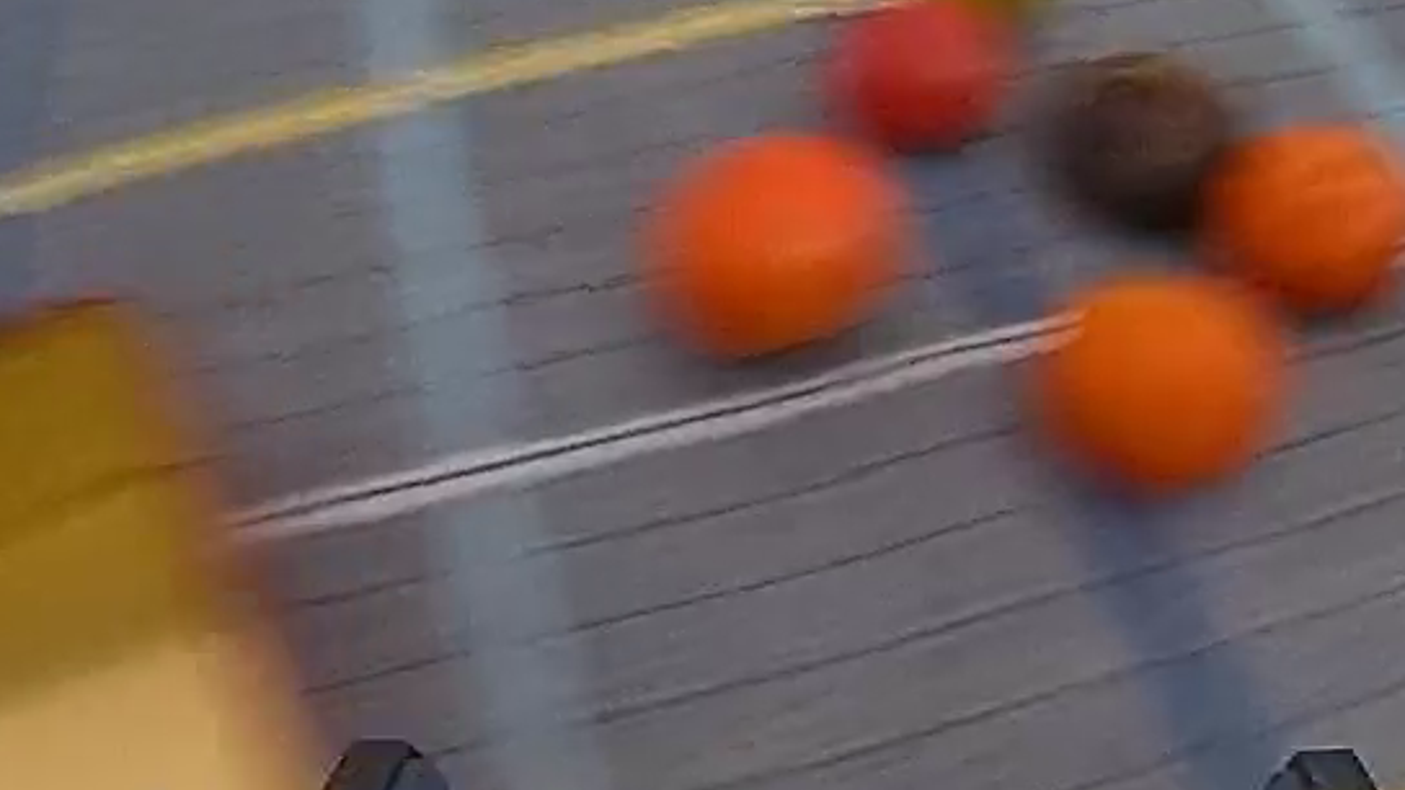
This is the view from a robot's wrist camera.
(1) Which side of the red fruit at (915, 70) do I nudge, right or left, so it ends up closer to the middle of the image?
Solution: right
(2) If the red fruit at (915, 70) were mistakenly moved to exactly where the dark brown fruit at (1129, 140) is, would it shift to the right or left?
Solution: right
